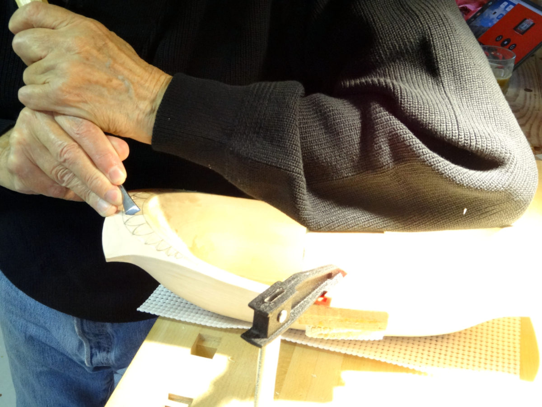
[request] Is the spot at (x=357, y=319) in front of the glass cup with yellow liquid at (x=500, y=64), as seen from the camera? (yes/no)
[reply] yes
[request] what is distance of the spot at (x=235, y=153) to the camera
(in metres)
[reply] 0.645 m
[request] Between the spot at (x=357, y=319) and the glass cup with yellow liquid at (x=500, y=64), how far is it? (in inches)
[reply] 24.8 in
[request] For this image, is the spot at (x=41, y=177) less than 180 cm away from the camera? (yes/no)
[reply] yes
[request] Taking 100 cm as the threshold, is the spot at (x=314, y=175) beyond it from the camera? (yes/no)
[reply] no
